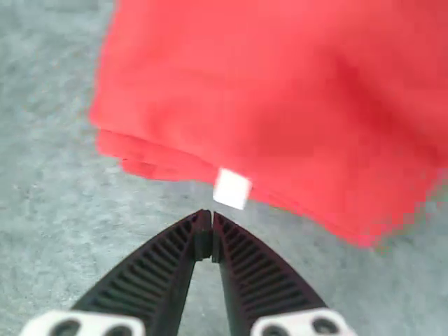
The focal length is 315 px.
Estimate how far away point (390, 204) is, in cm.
18.5
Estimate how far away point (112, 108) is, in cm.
15.8
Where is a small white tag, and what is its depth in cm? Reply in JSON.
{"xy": [231, 187], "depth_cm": 16.9}
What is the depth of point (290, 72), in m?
0.160
